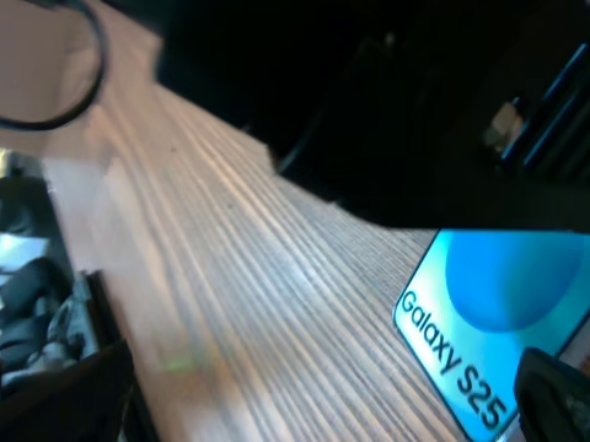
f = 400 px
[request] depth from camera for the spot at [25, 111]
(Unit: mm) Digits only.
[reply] 684
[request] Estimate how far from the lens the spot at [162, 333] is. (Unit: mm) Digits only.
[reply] 333
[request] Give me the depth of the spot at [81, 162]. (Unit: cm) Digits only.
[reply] 55.1
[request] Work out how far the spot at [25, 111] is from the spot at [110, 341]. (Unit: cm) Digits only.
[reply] 49.9
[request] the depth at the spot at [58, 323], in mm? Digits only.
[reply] 430
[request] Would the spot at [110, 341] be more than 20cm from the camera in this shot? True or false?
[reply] true
